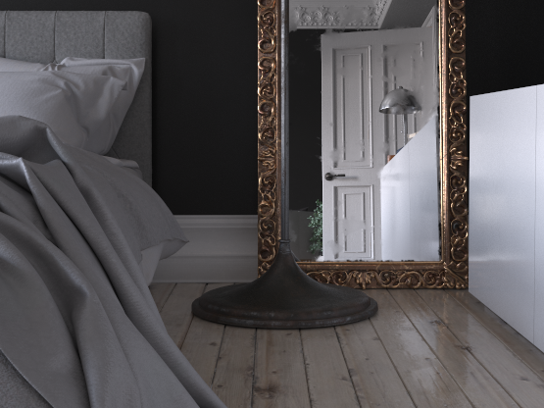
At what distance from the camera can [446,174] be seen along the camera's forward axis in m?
4.05

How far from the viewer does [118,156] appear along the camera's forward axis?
13.3 ft

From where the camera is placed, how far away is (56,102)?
353 cm

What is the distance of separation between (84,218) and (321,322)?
5.05 feet

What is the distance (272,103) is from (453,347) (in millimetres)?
1565

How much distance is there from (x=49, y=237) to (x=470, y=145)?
230 cm

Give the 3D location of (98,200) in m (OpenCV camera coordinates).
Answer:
(-0.41, -0.01, 2.04)

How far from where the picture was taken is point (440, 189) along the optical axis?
407 centimetres

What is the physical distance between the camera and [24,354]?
149 centimetres

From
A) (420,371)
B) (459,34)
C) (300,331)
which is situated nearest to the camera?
(420,371)

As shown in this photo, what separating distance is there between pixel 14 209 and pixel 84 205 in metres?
0.23

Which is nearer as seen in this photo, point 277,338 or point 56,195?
point 56,195

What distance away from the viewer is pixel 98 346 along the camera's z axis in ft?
5.16

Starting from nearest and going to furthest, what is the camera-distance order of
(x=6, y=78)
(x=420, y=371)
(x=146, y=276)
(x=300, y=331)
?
(x=420, y=371)
(x=146, y=276)
(x=300, y=331)
(x=6, y=78)

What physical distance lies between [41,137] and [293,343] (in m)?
1.33

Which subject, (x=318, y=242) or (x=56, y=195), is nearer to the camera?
(x=56, y=195)

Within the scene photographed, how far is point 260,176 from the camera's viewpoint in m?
4.05

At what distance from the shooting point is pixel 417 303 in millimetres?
3728

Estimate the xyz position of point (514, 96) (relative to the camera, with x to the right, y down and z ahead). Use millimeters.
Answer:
(847, -376, 3015)

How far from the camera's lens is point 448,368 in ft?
8.93

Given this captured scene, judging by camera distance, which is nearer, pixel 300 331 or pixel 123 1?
pixel 300 331

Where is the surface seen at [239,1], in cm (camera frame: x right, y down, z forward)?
(-16, -98, 417)

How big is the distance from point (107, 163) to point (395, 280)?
1540 mm
